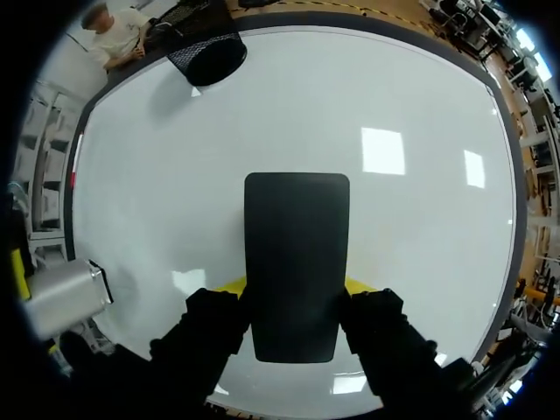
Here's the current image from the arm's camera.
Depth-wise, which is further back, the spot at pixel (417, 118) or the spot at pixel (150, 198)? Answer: The spot at pixel (150, 198).
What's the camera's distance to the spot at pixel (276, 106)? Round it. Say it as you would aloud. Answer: Fifteen centimetres.
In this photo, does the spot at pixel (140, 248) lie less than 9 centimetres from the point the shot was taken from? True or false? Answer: False.
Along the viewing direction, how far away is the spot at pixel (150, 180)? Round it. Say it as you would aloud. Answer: Sixteen centimetres.
